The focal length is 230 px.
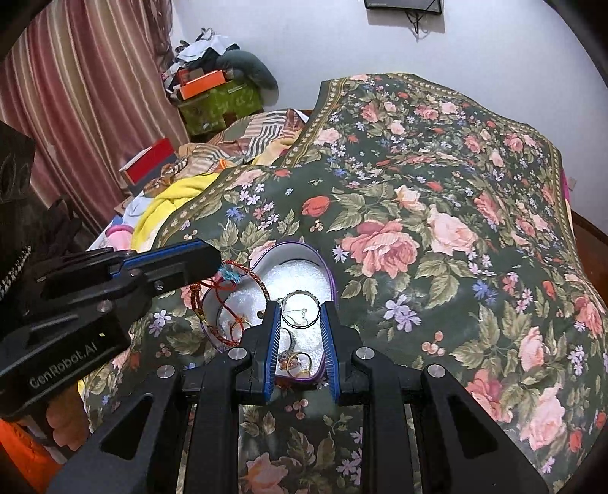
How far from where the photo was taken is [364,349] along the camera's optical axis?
0.256 ft

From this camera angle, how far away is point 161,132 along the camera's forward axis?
1335mm

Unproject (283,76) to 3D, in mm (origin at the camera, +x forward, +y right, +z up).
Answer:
(1271, -86, 1187)

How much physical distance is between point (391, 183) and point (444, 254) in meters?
0.095

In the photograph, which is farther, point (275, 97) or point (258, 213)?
point (275, 97)

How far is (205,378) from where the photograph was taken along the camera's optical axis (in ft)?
0.209

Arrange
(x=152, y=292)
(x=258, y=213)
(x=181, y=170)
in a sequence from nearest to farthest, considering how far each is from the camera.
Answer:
1. (x=152, y=292)
2. (x=258, y=213)
3. (x=181, y=170)

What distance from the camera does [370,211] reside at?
20.4 cm

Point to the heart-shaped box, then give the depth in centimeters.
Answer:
(304, 274), 17.4 centimeters

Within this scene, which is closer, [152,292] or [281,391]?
[152,292]

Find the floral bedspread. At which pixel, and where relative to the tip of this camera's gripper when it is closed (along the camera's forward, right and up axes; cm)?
(436,212), offset (7.1, 13.7, 7.5)

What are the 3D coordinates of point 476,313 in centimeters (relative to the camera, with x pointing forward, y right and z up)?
(13.3, 13.5, -4.7)

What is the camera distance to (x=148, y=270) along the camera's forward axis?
93 millimetres

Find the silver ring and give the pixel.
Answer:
[300, 309]

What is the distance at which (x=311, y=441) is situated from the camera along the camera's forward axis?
0.119 meters

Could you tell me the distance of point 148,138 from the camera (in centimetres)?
130.7

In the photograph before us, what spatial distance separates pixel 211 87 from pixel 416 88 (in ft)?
3.866

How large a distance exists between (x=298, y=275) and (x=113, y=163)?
1723 mm

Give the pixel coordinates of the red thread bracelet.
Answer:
(224,300)

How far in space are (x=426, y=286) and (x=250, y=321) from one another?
13.0 centimetres

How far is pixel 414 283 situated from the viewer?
0.156 m
